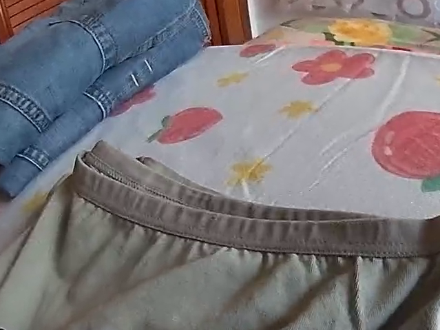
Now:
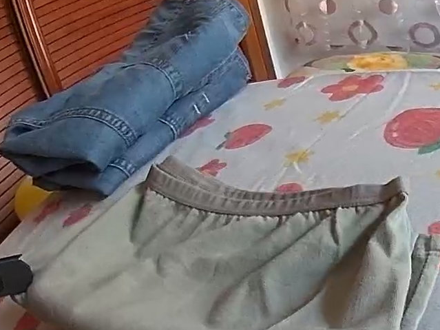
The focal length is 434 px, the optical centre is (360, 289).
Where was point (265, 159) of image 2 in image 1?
[207, 167]
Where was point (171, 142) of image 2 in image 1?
[99, 123]
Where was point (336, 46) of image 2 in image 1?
[318, 7]
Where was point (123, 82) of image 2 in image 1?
[39, 47]
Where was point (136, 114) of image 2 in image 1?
[50, 91]
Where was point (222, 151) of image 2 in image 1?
[154, 145]
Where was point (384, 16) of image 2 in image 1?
out of view
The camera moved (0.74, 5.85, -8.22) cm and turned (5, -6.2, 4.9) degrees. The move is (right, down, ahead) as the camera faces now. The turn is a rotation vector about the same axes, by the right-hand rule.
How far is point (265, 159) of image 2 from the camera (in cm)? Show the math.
Match in image 1: (207, 167)
Lens distortion: too large to triangulate
Depth by eye ≈ 31.8 cm
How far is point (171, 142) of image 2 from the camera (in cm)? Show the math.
Match in image 1: (99, 123)
Lens distortion: too large to triangulate
Depth by eye ≈ 37.7 cm
